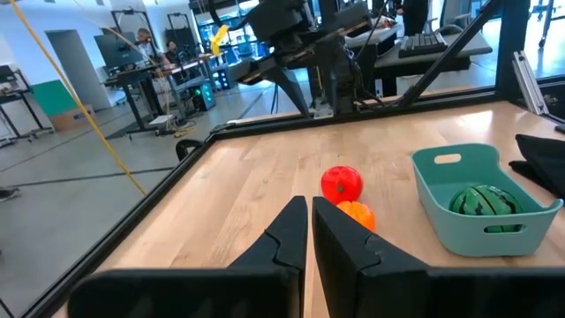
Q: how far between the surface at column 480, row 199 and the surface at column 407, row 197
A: About 12.1 cm
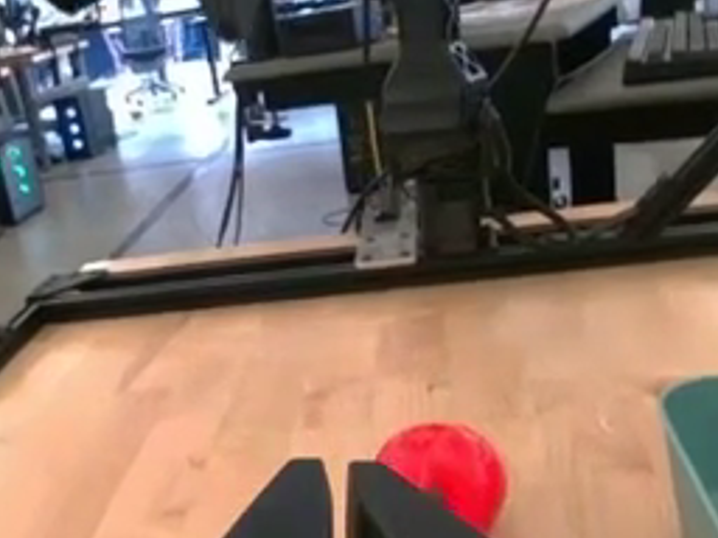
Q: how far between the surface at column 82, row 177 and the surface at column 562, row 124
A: About 439.4 cm
